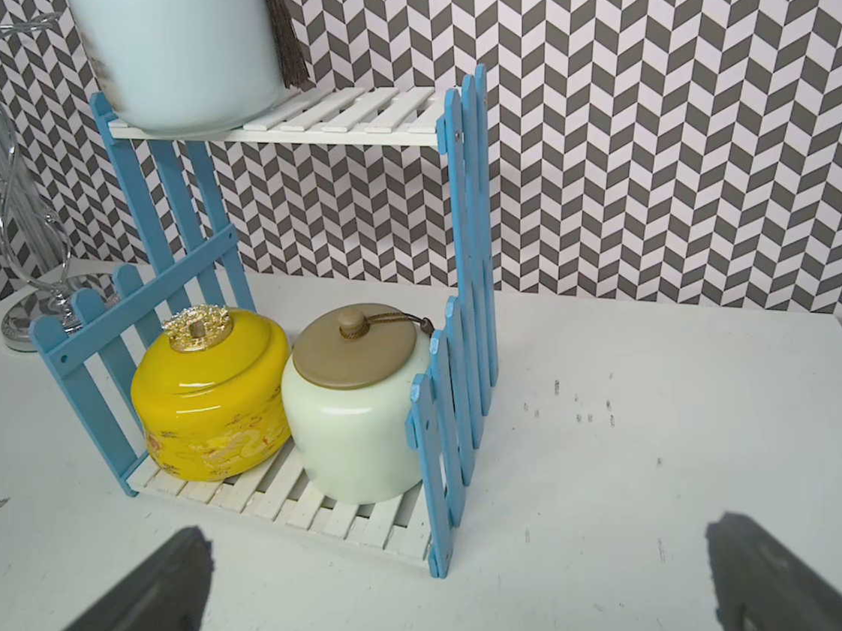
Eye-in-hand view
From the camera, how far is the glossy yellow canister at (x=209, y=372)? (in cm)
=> 39.4 cm.
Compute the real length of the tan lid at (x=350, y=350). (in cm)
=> 9.1 cm.
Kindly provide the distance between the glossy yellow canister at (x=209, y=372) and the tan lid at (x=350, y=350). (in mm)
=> 115 mm.
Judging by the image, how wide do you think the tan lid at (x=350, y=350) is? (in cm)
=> 6.2 cm.
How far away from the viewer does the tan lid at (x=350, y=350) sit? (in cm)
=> 38.1 cm.
